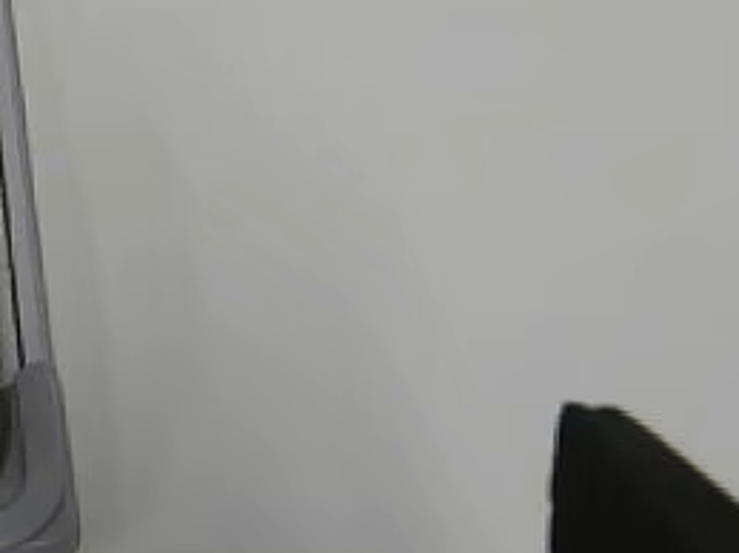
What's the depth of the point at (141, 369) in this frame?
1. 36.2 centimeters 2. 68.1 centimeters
1
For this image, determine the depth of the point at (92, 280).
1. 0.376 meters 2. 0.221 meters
1
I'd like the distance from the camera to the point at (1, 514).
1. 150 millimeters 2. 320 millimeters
2
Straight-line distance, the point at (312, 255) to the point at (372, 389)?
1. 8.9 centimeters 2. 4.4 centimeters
2
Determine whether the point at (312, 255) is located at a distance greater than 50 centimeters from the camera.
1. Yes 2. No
2
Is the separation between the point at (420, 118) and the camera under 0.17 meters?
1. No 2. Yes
1
